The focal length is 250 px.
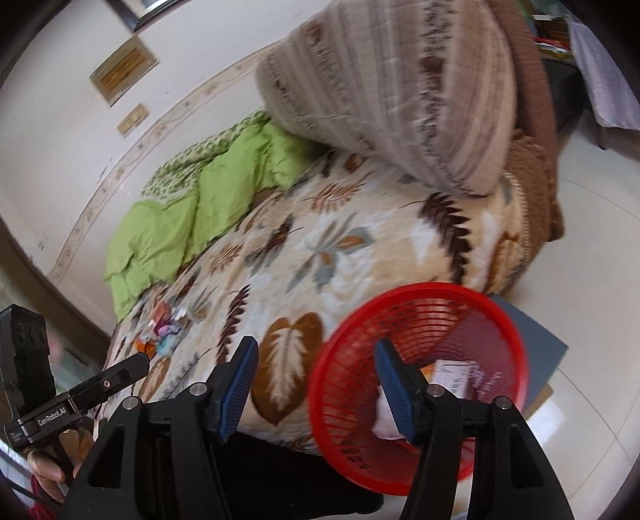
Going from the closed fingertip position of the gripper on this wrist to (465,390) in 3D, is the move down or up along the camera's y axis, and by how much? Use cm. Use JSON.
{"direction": "down", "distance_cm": 8.7}

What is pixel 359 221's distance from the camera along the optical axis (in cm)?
40.2

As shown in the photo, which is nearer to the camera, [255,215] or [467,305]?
[467,305]

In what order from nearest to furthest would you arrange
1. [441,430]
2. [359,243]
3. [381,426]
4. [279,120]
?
[441,430] → [381,426] → [359,243] → [279,120]

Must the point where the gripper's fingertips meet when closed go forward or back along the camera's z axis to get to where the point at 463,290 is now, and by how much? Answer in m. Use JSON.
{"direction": "forward", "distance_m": 0.083}

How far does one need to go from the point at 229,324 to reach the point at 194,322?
162 millimetres

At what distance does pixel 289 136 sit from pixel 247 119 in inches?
9.19

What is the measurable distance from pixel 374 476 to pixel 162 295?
864mm

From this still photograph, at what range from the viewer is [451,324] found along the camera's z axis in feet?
0.795

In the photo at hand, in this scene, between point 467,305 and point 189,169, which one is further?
point 189,169

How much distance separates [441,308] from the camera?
0.243m

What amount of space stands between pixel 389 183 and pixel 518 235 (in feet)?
0.852

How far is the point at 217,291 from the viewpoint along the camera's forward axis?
540 millimetres

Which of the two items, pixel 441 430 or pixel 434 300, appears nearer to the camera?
pixel 441 430

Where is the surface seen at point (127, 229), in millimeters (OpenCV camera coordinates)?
(-771, -190, 778)

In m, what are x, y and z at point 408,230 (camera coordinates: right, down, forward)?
(0.130, -0.065, 0.324)

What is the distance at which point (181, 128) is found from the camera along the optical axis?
866mm

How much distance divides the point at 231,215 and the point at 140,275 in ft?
1.450

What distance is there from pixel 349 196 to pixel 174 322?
48.9 cm

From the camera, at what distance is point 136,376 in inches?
5.27

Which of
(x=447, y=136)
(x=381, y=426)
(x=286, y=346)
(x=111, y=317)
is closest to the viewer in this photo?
(x=447, y=136)

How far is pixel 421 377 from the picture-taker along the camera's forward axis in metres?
0.082

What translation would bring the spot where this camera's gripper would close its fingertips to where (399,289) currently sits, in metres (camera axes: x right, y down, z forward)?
(0.091, -0.022, 0.128)

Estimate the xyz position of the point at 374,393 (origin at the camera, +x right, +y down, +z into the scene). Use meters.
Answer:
(0.074, 0.148, 0.278)

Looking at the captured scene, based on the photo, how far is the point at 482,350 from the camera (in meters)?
0.208

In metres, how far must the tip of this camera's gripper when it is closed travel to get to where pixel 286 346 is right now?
0.195

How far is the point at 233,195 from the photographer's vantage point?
770 millimetres
